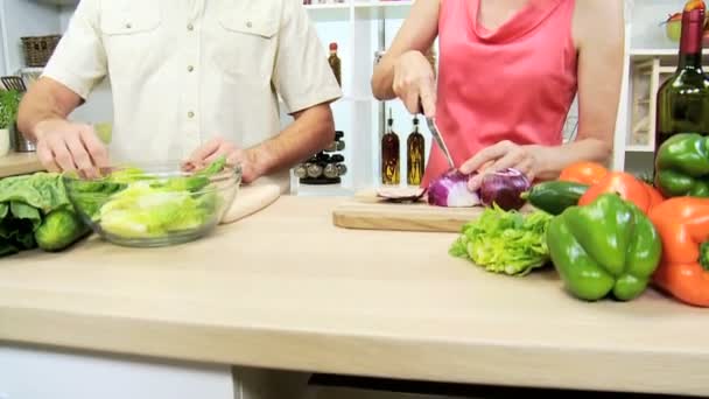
### Work out how long the olive oil bottle seen at (391,155) is. Reply in plain English.
24.9 centimeters end to end.

### Work out how long the glass mixing bowl is. Reply in plain English.
20.1 centimeters end to end.

### Who is nearer to the camera, the olive oil bottle seen at (391,155) or the cucumber seen at (555,195)? Reply in plain English.
The cucumber is nearer the lens.

### I'm about to grab the olive oil bottle seen at (391,155). How wide is it? Reply in plain English.
5.7 centimeters, roughly.

### the cucumber seen at (555,195) how wide
Reply in plain English.
I'd put it at 3.9 centimeters.

### Can I get the width of the green bell pepper seen at (604,249)? Reply in plain English.
My estimate is 11.1 centimeters.

